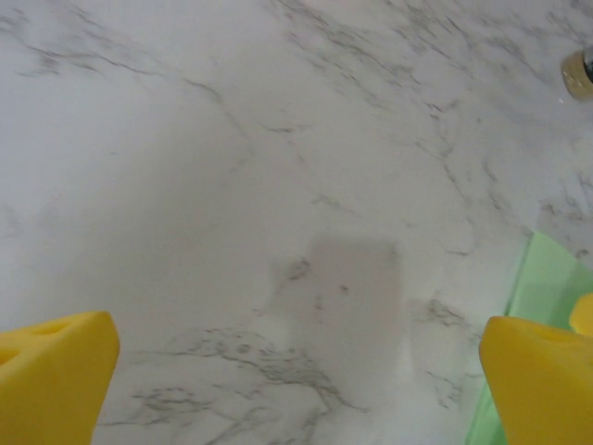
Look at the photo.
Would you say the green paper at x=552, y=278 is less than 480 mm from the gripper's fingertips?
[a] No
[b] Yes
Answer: b
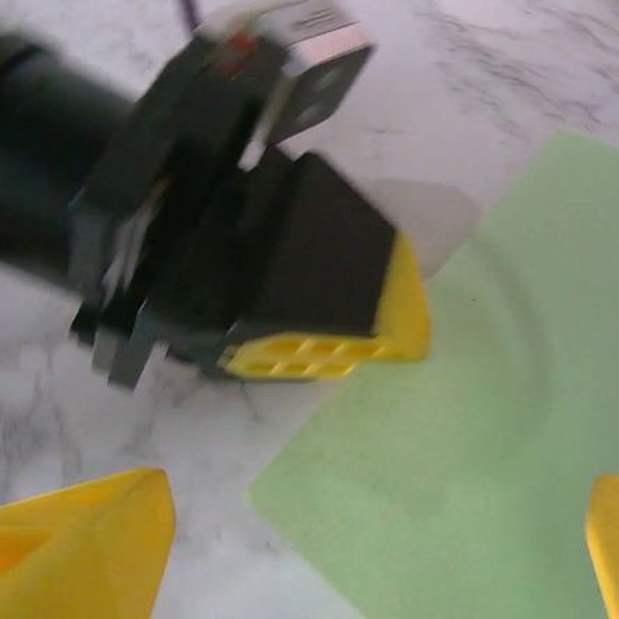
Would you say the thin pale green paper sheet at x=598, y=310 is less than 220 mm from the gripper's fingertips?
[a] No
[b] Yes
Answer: b
